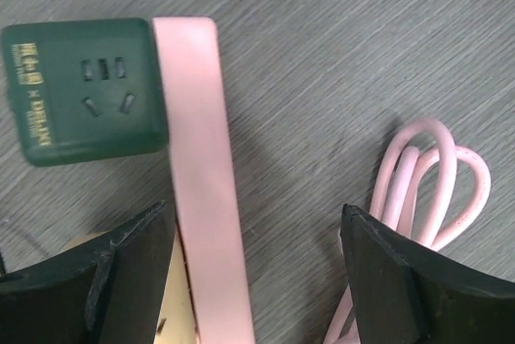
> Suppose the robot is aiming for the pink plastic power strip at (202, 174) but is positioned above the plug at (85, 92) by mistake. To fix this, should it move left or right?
Right.
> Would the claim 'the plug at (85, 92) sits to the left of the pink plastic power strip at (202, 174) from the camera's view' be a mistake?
No.
